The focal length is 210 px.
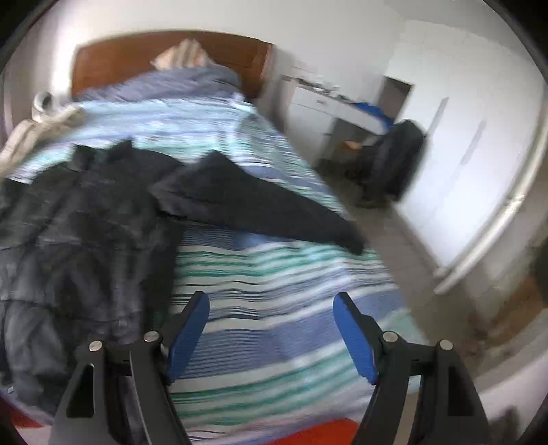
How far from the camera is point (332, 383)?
0.718 ft

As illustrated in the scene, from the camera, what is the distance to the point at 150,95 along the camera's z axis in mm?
1008

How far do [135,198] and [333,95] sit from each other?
1926 millimetres

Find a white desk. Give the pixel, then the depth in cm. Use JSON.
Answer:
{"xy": [336, 110], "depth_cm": 156.2}

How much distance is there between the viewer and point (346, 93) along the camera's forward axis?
1.895m

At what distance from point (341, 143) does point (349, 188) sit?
18.62 inches

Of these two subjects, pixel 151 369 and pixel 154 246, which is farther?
pixel 154 246

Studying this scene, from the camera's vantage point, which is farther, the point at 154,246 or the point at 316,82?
the point at 316,82

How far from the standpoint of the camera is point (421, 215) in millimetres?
1632

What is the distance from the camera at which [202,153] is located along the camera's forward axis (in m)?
0.561

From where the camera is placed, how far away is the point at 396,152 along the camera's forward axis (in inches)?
54.89

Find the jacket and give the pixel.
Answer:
(79,233)

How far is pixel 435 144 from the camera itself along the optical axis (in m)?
1.378

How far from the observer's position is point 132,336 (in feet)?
0.519

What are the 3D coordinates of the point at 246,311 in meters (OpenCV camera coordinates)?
(-0.032, 0.100, 0.272)

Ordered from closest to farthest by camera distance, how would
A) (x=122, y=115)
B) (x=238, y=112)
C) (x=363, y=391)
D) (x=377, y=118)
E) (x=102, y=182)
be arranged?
1. (x=363, y=391)
2. (x=102, y=182)
3. (x=122, y=115)
4. (x=238, y=112)
5. (x=377, y=118)

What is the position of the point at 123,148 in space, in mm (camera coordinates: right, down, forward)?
(-393, -238, 428)

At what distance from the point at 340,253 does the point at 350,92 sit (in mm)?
2383

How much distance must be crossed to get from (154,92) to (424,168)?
2.335 meters
